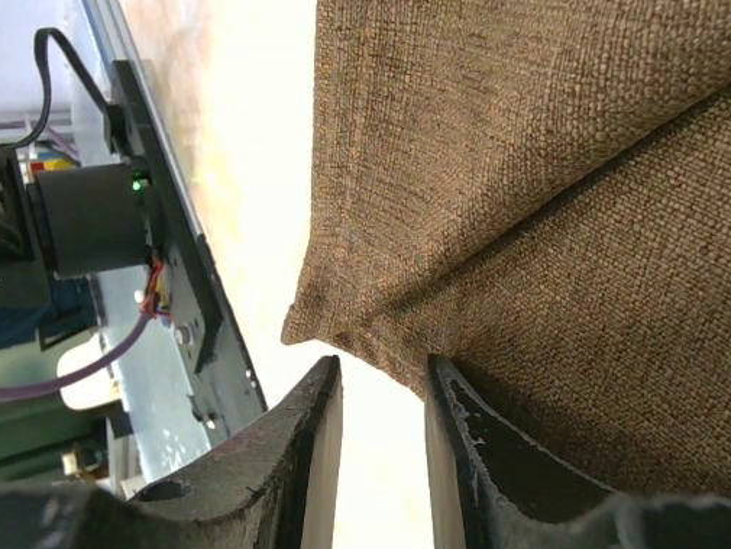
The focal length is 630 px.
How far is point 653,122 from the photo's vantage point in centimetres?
8.7

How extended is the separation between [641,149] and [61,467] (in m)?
5.011

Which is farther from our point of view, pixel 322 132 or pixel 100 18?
pixel 100 18

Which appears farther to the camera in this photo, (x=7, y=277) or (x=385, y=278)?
(x=7, y=277)

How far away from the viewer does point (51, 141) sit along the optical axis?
0.677 m

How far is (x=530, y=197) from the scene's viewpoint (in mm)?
108

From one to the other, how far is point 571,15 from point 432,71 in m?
0.040

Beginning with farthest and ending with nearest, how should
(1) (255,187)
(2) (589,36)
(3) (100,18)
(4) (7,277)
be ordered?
(3) (100,18) → (4) (7,277) → (1) (255,187) → (2) (589,36)

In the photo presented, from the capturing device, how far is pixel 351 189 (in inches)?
6.18

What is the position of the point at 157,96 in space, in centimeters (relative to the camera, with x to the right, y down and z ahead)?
(-11.9, -10.2, 36.7)

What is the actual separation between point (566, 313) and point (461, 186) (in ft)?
0.104

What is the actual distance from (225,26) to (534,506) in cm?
22.9

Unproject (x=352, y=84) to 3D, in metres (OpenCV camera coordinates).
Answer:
(-0.003, -0.044, 0.145)

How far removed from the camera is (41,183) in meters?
0.347

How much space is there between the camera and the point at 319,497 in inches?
4.10

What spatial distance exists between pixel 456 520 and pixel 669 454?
0.039 m

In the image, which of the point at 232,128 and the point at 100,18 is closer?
the point at 232,128

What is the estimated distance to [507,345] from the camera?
0.415 feet

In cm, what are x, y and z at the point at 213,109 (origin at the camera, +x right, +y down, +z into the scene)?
(-6.6, -7.2, 27.9)

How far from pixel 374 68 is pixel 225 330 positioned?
21.8 cm

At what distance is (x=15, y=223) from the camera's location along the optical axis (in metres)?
0.329

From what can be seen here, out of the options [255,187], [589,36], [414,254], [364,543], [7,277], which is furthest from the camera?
[7,277]

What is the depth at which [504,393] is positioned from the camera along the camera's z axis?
130mm
